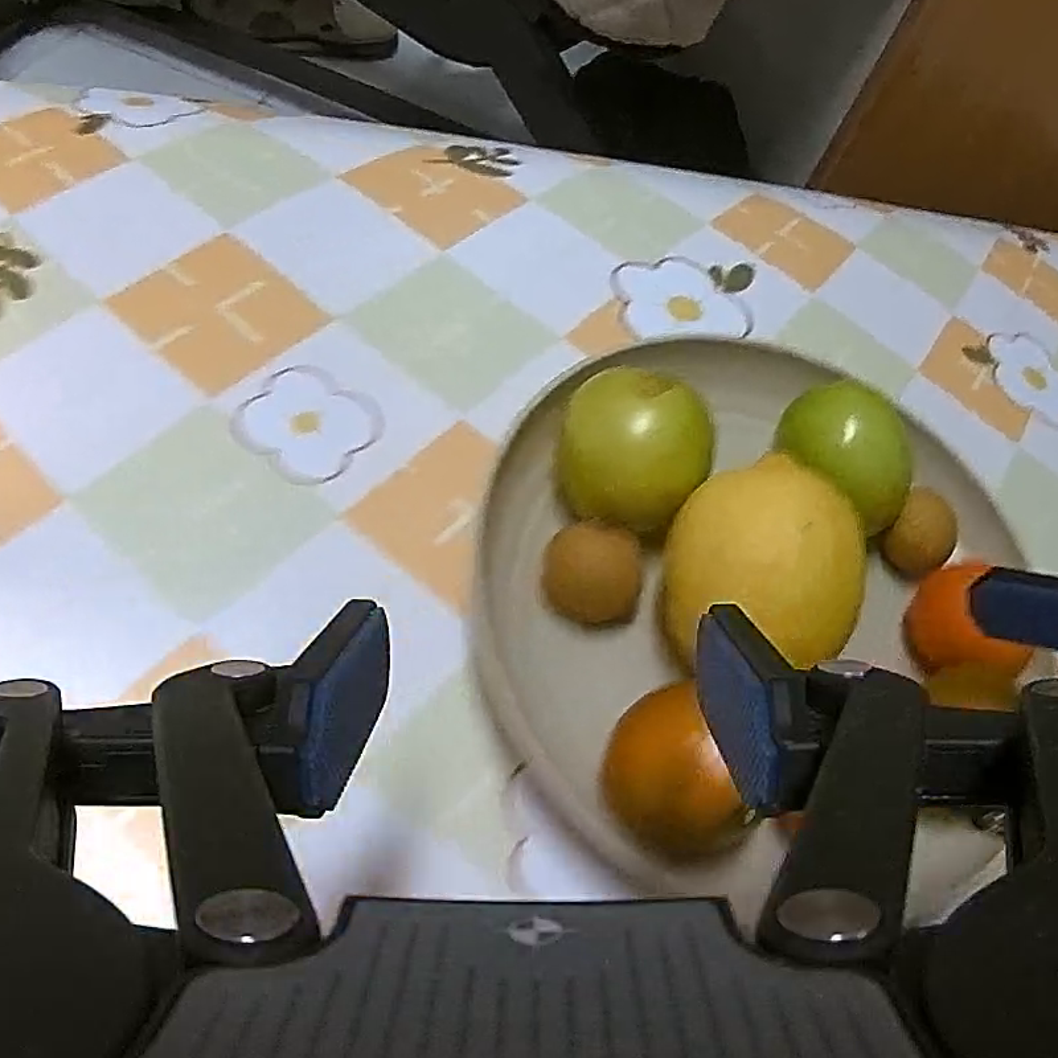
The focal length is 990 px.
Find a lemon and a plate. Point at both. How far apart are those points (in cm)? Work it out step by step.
Lemon: pixel (769, 537), depth ~ 24.3 cm
Plate: pixel (556, 681), depth ~ 26.2 cm
Gap across the image ~ 6.8 cm
Depth gap = 26.2 - 24.3 = 1.9 cm
Total distance = sqrt(gap across the image**2 + depth gap**2) = sqrt(6.8**2 + 1.9**2) = 7.1 cm
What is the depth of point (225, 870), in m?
0.064
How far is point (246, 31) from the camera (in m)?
1.224
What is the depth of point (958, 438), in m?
0.383
